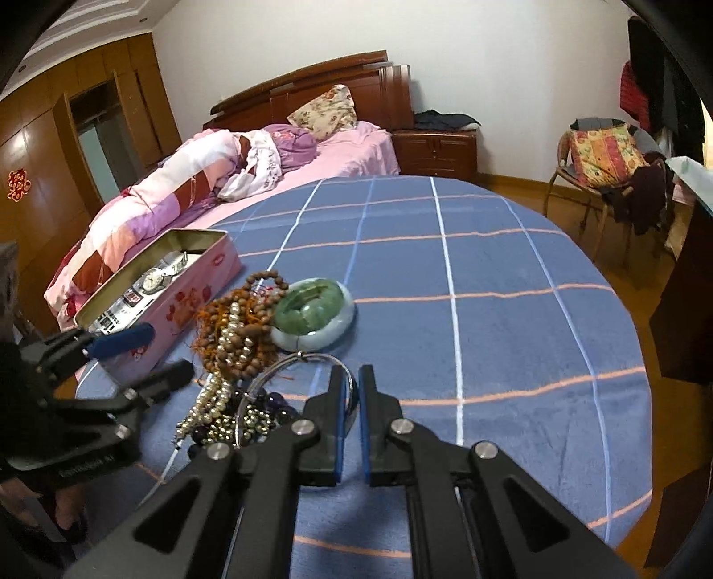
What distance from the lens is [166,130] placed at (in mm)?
2189

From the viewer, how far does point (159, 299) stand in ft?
0.69

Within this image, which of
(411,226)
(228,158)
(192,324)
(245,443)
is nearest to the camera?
(245,443)

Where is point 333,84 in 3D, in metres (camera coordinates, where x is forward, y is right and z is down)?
(1.460, -0.103, -1.547)

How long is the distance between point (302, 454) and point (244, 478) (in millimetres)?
19

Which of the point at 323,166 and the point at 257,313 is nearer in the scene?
the point at 257,313

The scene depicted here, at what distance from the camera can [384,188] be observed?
0.38 m

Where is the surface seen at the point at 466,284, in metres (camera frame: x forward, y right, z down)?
(0.210, 0.097, -0.016)

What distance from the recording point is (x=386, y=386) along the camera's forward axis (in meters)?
0.16

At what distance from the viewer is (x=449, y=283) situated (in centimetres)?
21.5

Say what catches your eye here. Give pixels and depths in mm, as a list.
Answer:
- blue table (490, 334): 170 mm
- tin (178, 298): 230 mm

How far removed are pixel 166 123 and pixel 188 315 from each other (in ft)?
11.43

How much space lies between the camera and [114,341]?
0.14 m

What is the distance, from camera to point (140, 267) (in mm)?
301

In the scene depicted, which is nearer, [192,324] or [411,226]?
[192,324]

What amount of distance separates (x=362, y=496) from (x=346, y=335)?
0.377 feet

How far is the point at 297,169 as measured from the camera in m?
1.16

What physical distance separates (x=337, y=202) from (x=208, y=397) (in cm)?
30.0
